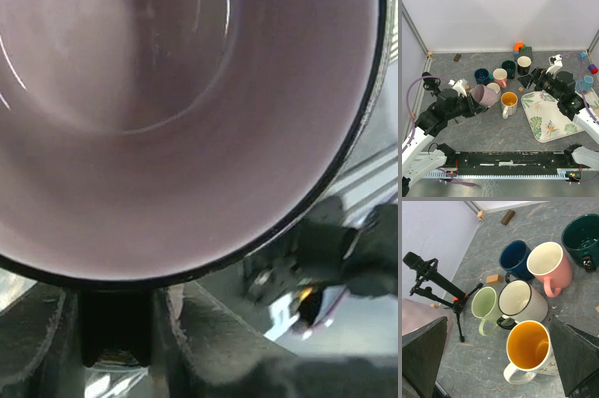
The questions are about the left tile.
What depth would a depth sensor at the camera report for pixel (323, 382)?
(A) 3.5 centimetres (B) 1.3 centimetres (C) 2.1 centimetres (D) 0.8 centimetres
(A)
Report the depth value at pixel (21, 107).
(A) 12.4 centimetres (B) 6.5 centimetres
(A)
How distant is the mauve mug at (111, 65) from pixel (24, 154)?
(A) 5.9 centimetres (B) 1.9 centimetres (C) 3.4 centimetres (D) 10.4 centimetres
(C)
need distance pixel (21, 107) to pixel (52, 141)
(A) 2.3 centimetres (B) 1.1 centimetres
(B)
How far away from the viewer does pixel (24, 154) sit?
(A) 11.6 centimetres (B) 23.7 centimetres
(A)
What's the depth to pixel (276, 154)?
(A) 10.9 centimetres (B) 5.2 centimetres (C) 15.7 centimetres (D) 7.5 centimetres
(A)
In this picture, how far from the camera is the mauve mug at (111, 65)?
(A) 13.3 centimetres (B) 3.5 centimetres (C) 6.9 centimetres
(A)
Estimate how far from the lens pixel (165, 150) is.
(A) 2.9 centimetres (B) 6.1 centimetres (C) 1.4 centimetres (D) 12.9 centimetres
(D)
